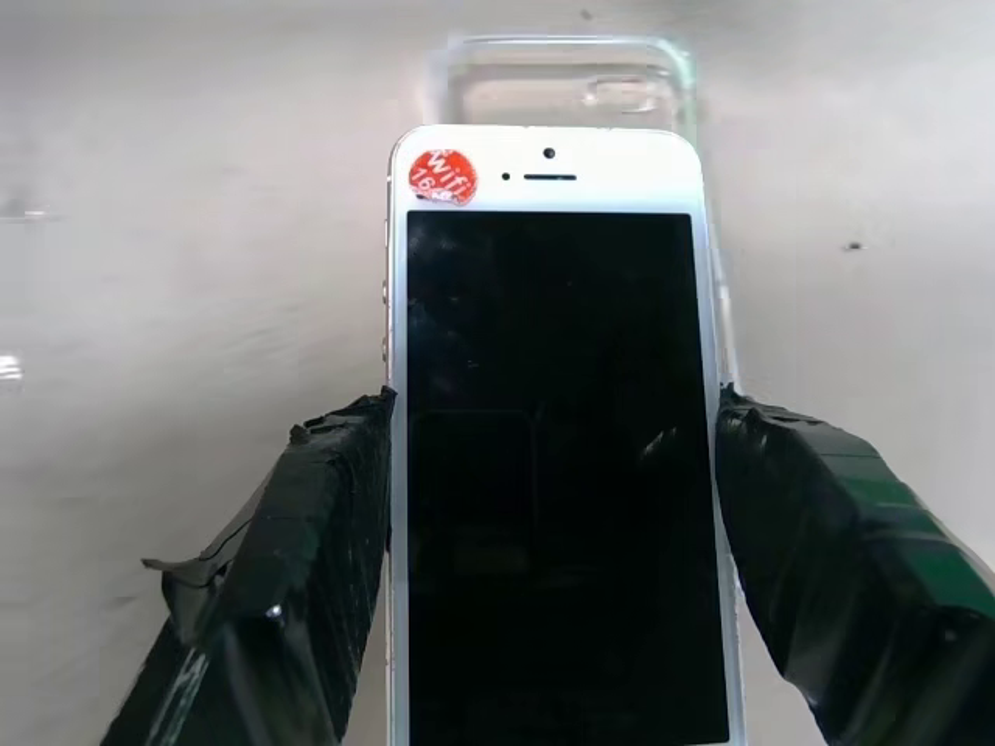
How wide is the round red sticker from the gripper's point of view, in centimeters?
1.2 cm
